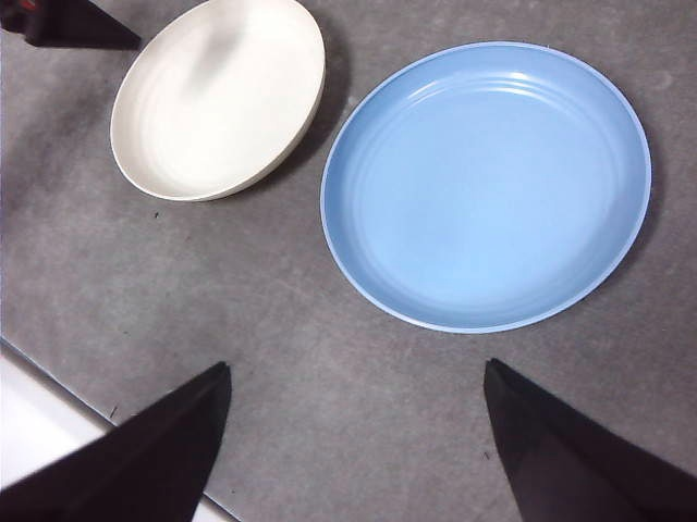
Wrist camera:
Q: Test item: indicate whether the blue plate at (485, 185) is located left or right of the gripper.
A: Right
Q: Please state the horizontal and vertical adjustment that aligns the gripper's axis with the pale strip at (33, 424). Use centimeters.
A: 25.0 cm to the left, 18.4 cm down
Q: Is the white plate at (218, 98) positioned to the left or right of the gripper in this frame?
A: Left
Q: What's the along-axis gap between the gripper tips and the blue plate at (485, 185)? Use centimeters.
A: 21.7 cm
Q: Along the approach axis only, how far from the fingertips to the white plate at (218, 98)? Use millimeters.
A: 349 mm
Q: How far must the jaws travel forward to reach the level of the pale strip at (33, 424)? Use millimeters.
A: 204 mm
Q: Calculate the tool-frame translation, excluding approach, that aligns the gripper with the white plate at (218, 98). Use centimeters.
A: 12.1 cm to the left, 4.8 cm up
